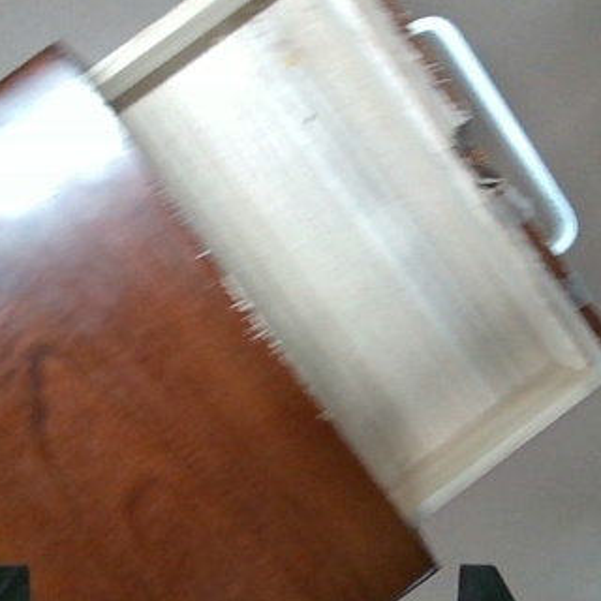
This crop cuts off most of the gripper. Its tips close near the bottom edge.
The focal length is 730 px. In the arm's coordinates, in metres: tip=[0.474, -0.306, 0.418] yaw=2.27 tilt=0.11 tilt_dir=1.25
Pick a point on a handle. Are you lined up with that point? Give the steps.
Handle: pixel (517, 141)
Spot straight below the gripper: (247, 355)
Error right in the image ≈ 0.162 m
Error up in the image ≈ 0.108 m
Image right, in the arm's axes = (cos(yaw), sin(yaw)) = (cos(2.27), sin(2.27)) = (-0.644, 0.765)
Image up, in the arm's axes = (-sin(yaw), cos(yaw)) = (-0.765, -0.644)
Move = error right * image right + error up * image up = 0.162 * (-0.644, 0.765) + 0.108 * (-0.765, -0.644) = (-0.187, 0.054) m
Goal = tip + move = (0.474, -0.306) + (-0.187, 0.054) = (0.287, -0.252) m
Length of the move = sqrt((-0.187)^2 + 0.054^2) = 0.195 m
Lined up (within 0.02 m)? 0.195 >= 0.02, so no
